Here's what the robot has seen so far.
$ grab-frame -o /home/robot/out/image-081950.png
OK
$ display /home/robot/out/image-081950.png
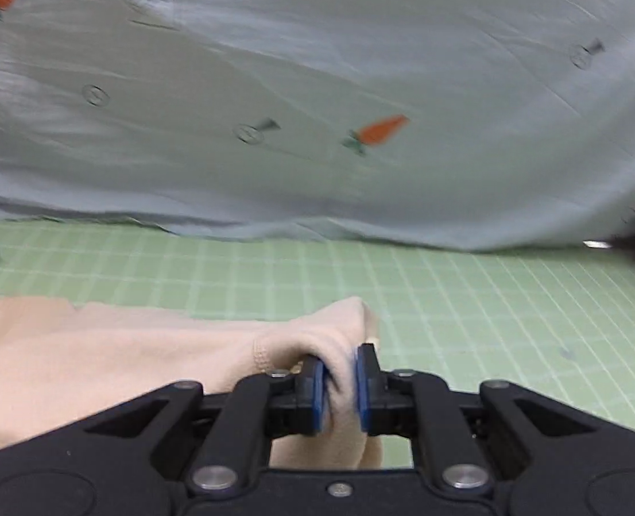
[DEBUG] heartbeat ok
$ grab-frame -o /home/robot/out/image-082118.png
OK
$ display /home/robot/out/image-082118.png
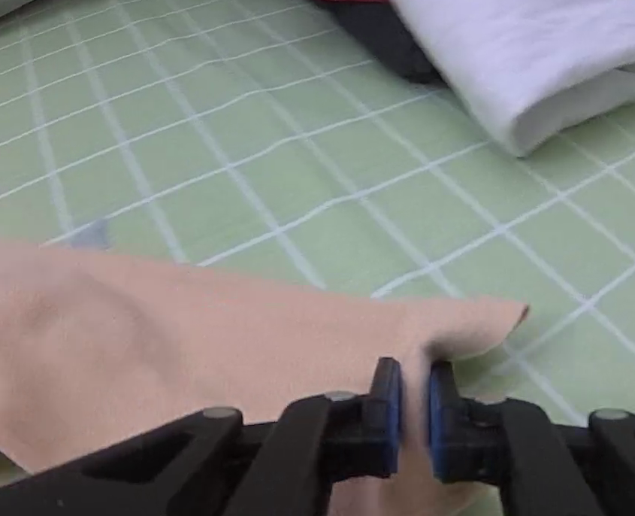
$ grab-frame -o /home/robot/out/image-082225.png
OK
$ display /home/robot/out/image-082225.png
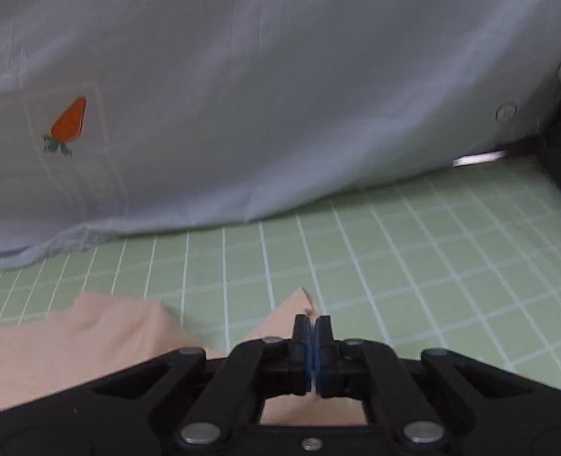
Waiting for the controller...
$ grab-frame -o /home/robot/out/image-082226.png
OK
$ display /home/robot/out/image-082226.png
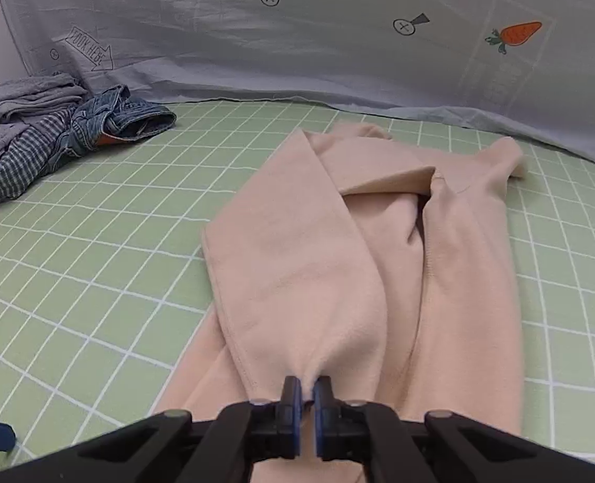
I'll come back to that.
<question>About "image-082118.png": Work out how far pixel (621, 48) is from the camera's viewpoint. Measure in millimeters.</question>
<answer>224 mm</answer>
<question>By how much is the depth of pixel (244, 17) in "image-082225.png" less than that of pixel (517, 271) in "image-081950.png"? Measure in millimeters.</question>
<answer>254 mm</answer>
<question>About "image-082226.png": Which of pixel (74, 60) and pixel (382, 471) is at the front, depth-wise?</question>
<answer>pixel (382, 471)</answer>
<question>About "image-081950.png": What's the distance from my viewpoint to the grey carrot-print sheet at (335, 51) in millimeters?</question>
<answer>398 mm</answer>
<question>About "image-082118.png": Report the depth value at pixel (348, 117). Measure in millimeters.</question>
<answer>272 mm</answer>
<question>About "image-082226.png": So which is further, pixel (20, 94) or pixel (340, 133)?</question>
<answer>pixel (20, 94)</answer>
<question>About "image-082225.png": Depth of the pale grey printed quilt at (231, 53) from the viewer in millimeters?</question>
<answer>297 mm</answer>
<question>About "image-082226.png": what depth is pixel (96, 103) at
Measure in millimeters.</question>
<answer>522 mm</answer>
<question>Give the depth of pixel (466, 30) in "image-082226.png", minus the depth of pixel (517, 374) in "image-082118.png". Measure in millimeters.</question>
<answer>230 mm</answer>
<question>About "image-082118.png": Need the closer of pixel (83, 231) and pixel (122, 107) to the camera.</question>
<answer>pixel (83, 231)</answer>
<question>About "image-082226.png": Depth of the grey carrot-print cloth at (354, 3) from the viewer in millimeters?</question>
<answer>440 mm</answer>
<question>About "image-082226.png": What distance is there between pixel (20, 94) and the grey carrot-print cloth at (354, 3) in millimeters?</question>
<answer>539 mm</answer>
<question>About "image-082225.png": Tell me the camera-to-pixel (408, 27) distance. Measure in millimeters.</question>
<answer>290 mm</answer>
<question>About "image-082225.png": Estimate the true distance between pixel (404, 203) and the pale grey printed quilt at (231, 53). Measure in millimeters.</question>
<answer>233 mm</answer>
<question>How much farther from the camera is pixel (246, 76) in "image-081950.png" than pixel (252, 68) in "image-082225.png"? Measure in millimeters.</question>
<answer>99 mm</answer>
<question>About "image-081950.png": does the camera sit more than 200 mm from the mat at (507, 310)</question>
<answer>yes</answer>
